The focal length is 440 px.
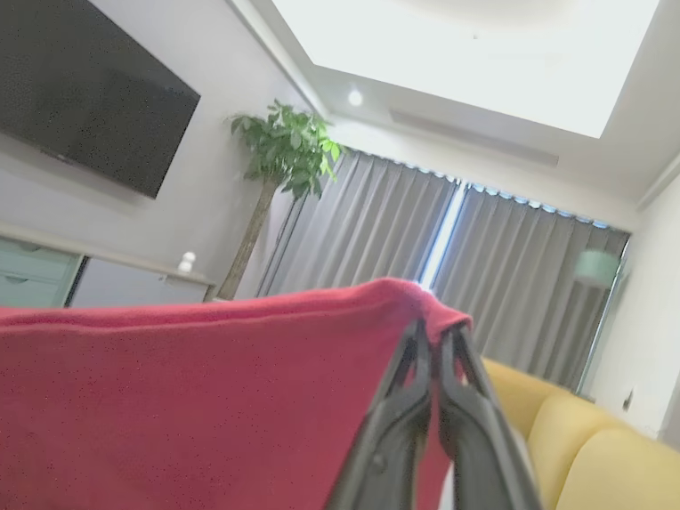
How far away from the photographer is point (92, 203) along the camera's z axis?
8.877 feet

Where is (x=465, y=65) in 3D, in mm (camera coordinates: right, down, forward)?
(807, -1229, 2843)

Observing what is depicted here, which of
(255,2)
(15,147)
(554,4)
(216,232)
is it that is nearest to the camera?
(554,4)

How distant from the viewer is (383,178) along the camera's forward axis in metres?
4.087

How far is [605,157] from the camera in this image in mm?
2903

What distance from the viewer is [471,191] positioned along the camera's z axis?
3.772 metres

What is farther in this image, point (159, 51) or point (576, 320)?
point (576, 320)

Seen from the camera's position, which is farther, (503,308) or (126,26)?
(503,308)

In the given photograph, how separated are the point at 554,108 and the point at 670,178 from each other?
2.959 ft

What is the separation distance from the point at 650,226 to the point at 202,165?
312.0 cm

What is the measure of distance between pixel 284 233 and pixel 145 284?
5.697ft

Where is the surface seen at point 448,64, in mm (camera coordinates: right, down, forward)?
(712, -1255, 2917)

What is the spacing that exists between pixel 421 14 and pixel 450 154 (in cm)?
140.9

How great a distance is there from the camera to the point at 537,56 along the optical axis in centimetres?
242.2

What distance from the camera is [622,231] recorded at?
10.628 feet

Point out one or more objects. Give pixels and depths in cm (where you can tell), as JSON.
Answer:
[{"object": "yellow sofa", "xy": [662, 499], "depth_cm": 65.6}, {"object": "garment", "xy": [128, 420]}, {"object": "wall screen", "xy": [48, 73], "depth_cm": 227.0}, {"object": "potted plant", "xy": [279, 143], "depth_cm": 339.1}]

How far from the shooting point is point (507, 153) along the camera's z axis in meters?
3.548

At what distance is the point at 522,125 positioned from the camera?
122.22 inches
